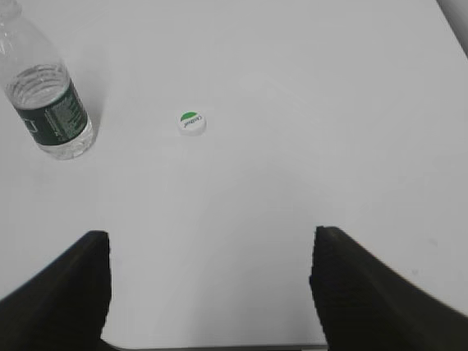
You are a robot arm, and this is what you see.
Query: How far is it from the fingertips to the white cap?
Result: About 320 mm.
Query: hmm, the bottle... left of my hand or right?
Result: Left.
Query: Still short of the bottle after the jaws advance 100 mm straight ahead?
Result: Yes.
